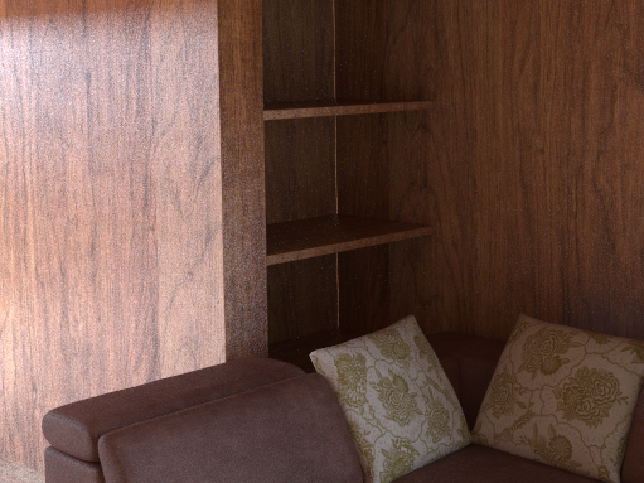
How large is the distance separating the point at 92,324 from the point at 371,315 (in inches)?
35.7

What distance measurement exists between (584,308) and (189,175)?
1128mm

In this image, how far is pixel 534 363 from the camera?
280 cm

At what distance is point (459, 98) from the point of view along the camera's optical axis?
327 cm

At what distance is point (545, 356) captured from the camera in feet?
9.16

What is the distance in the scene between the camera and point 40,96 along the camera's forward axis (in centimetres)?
332

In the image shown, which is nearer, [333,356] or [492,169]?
[333,356]

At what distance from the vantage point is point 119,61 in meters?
3.02

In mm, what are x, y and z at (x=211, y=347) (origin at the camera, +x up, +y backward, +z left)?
(-270, -2885, 285)

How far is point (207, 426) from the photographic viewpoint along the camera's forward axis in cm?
238

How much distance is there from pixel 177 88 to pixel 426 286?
106 centimetres

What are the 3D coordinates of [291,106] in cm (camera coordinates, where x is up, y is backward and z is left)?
(37, -307, 8)

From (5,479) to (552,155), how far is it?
76.7 inches

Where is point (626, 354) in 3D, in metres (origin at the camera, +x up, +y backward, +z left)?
(-0.27, -2.70, -0.73)

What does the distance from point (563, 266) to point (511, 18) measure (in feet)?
2.32

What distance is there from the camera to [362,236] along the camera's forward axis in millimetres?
3211

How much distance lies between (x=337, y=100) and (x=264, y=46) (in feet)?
0.95

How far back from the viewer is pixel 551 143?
10.1 feet

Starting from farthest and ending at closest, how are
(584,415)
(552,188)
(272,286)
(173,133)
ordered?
(272,286), (552,188), (173,133), (584,415)

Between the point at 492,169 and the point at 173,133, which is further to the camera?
the point at 492,169

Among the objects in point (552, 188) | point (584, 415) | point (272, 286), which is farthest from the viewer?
point (272, 286)

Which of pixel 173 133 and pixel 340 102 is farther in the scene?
pixel 340 102

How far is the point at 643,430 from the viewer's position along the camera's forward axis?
2.59 metres
